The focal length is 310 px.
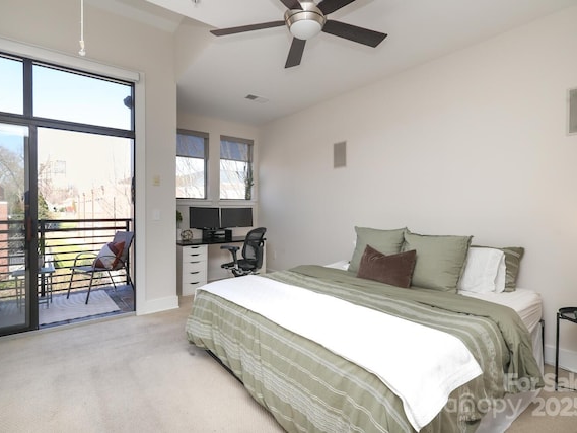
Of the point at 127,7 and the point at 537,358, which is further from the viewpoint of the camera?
the point at 127,7

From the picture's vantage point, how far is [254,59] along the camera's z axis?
3.11m

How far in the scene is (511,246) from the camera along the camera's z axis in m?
2.68

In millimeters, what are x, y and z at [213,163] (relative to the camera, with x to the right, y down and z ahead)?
(-1256, -881, 5130)

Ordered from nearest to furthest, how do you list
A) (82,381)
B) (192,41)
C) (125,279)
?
(82,381) < (192,41) < (125,279)

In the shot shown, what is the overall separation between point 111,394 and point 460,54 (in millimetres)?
4073

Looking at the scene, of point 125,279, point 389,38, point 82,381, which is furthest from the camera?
point 125,279

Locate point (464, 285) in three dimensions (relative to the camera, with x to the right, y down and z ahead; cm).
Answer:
(148, 58, 261)

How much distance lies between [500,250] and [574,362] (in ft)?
3.14

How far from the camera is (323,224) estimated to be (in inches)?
176

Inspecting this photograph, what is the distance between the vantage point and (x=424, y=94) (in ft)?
10.8

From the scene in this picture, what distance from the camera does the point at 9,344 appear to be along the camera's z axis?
9.18ft

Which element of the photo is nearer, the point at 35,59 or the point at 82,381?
the point at 82,381

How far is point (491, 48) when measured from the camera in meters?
2.79

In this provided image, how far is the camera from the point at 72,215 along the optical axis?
4726mm

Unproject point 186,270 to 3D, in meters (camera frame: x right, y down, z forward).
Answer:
(-1.43, 0.75, 4.28)

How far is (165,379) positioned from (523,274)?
299 centimetres

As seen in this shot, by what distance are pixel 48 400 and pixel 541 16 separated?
15.0 ft

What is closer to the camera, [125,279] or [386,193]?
[386,193]

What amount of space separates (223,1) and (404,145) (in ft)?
7.50

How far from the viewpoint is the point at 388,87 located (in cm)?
359

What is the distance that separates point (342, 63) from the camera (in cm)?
322

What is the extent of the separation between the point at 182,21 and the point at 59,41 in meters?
1.26
